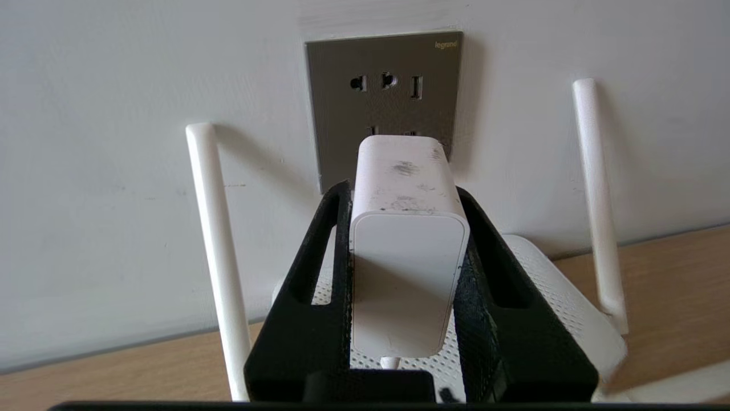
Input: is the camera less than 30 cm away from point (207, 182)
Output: yes
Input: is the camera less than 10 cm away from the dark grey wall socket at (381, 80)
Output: no
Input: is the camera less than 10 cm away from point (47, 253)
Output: no
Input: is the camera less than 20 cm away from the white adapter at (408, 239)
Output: yes
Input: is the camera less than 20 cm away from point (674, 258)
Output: no
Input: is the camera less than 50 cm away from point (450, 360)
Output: yes
